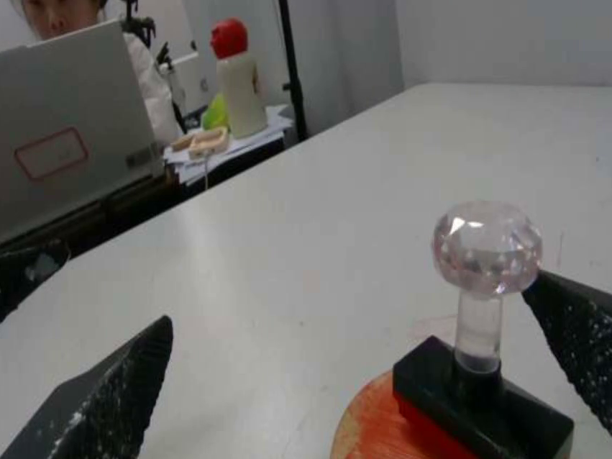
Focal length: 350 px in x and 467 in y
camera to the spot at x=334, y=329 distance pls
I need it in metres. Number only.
0.193
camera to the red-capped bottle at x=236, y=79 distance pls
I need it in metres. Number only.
0.710
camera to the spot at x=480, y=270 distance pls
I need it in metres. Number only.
0.086
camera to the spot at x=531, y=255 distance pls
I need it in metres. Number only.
0.085
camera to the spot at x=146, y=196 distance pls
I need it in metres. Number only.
0.663
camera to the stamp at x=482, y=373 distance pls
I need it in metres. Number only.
0.102
